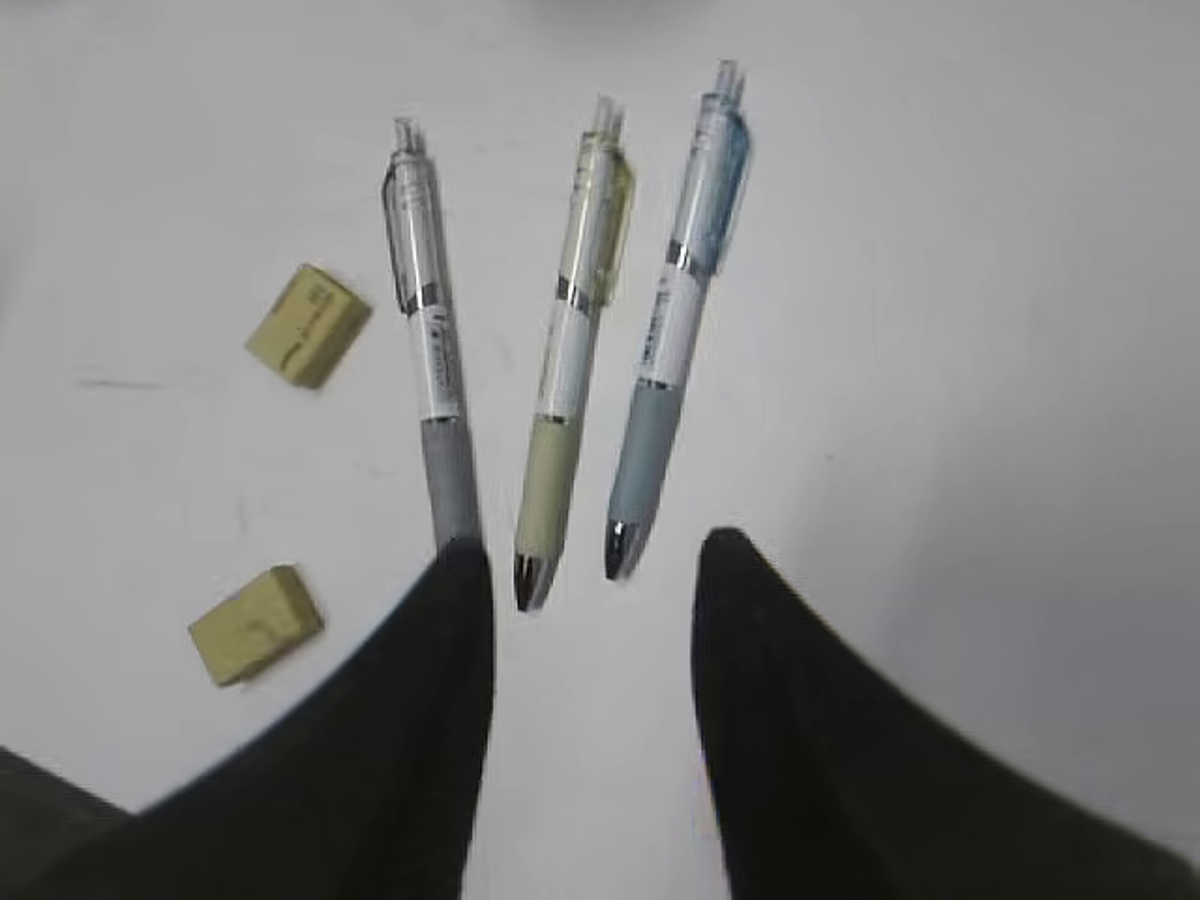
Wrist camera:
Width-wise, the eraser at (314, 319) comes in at 27 mm.
